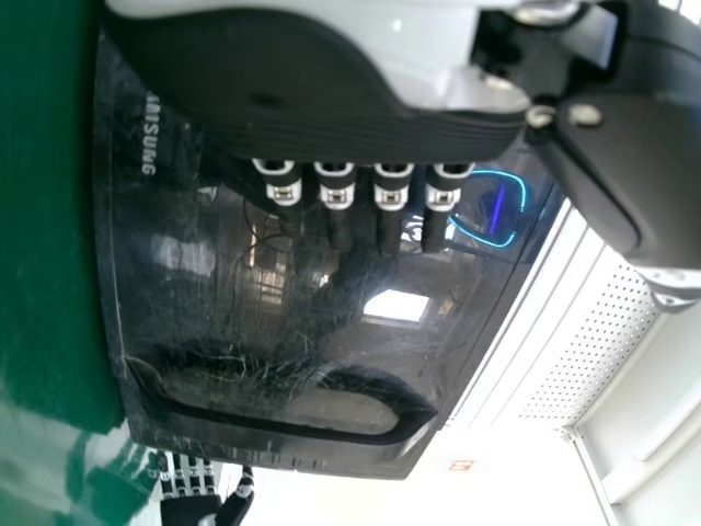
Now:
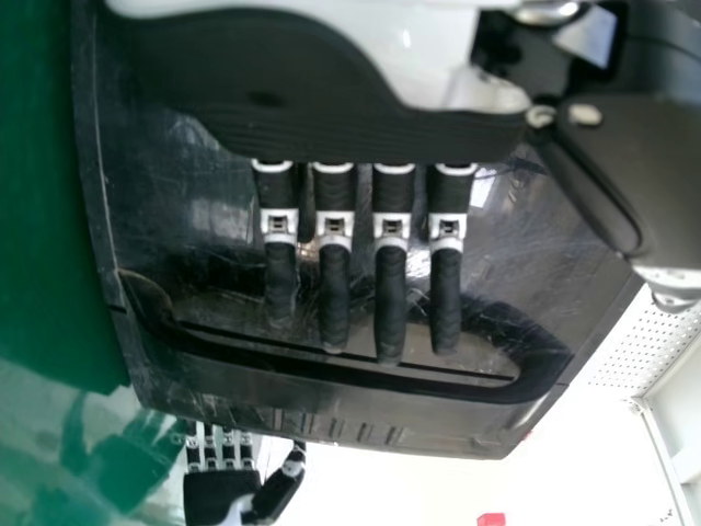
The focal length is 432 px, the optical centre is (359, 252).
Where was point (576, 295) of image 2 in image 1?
[431, 373]
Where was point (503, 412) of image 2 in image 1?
[378, 450]
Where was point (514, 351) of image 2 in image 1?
[393, 408]
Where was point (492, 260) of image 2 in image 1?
[367, 354]
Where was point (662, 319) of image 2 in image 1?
[582, 358]
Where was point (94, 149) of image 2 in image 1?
[110, 286]
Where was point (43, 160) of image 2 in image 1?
[75, 291]
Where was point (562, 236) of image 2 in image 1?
[413, 339]
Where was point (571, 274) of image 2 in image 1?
[424, 361]
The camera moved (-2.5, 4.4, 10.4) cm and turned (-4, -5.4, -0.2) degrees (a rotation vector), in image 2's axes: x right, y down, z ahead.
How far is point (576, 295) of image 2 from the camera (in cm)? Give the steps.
In image 1: (431, 373)
Lens distortion: too large to triangulate
Estimated depth ≈ 18.5 cm
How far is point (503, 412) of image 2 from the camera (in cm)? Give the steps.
In image 1: (378, 450)
Lens distortion: too large to triangulate
Estimated depth ≈ 17.5 cm
